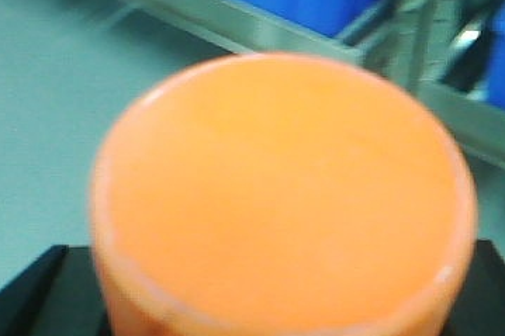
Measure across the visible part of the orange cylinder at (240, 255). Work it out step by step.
Real size ≈ 4.6 cm
Edges: (93, 255), (471, 255)
Size in the image = 471 − 93 = 378 px
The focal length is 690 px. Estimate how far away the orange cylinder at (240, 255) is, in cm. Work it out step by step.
Depth = focal length × real size / size in the image = 690 × 4.6 / 378 = 8.4 cm
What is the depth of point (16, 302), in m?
0.099
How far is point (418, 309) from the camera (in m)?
0.080
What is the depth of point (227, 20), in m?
1.344
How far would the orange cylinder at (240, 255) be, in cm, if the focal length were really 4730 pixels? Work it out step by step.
Depth = focal length × real size / size in the image = 4730 × 4.6 / 378 = 57.6 cm
